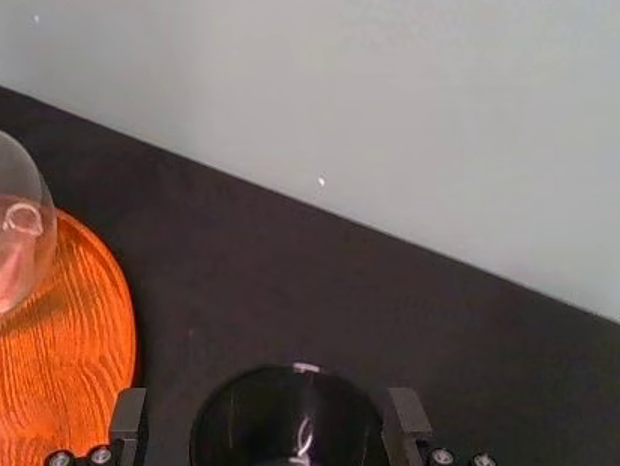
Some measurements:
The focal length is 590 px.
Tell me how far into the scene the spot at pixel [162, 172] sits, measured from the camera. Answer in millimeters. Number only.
445
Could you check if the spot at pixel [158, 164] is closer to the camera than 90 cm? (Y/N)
Y.
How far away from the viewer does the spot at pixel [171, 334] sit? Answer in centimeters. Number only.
30.8
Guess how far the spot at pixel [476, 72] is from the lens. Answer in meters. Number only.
0.320
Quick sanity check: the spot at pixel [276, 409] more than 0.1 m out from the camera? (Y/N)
Y.
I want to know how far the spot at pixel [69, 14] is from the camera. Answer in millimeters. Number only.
471
